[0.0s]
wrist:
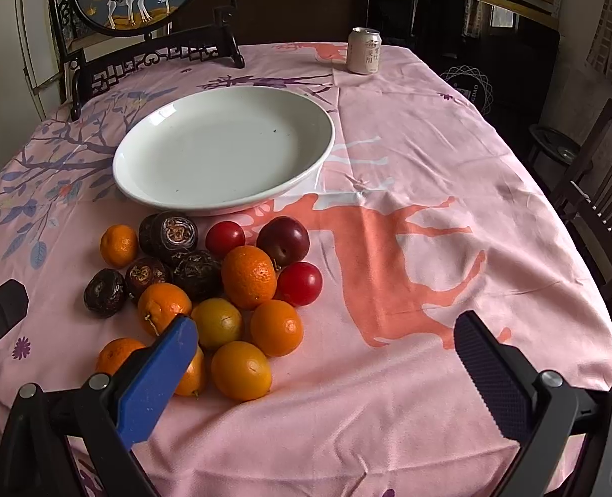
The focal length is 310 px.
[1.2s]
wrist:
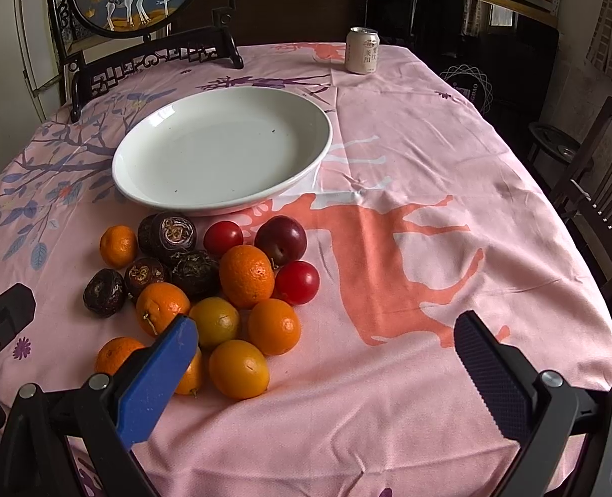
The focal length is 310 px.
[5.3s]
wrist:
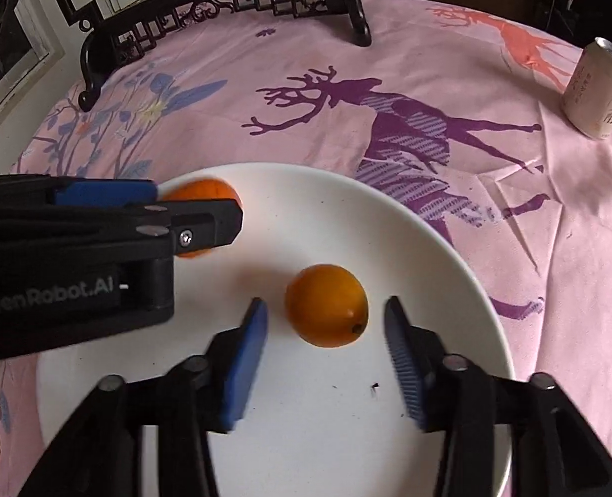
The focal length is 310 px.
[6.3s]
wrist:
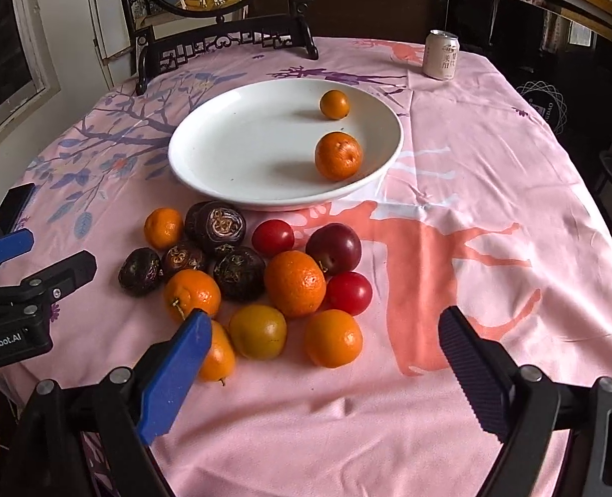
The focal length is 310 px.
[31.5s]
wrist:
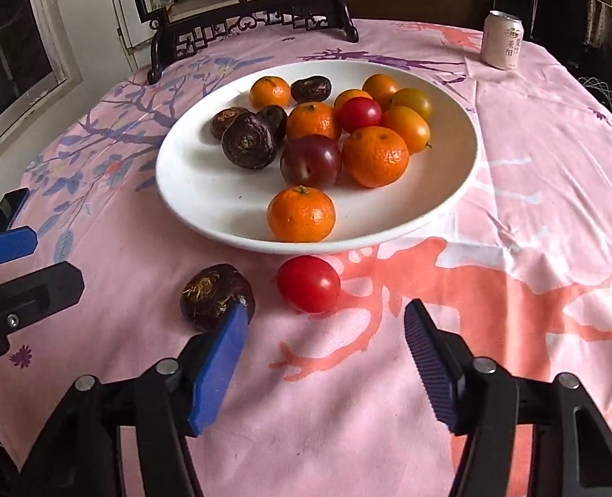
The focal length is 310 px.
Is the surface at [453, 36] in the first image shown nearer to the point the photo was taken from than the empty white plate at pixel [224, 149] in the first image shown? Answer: no
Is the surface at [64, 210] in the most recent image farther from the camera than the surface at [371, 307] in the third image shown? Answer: yes
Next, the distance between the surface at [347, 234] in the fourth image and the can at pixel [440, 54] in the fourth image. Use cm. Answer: 44.8cm
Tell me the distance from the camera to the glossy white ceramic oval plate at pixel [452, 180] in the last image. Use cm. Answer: 17.7cm
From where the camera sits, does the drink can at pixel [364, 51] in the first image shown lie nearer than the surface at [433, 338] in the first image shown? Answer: no
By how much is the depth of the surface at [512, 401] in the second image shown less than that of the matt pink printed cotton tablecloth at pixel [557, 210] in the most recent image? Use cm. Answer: 11.4cm
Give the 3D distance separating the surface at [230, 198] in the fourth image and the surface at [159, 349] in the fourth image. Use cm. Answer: 16.9cm
